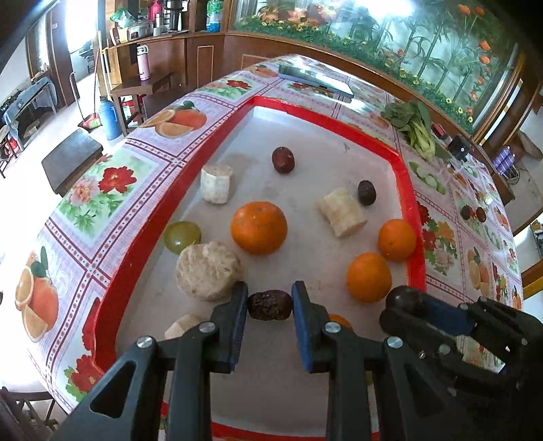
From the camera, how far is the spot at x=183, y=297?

Estimated at 12.1 centimetres.

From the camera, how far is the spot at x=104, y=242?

Estimated at 12.4 centimetres.

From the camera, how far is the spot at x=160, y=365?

Estimated at 6.2 centimetres.

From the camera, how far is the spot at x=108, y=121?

Estimated at 103.6 centimetres.

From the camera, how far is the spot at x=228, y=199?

Estimated at 16.4 centimetres.

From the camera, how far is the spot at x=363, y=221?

Estimated at 14.8 centimetres.

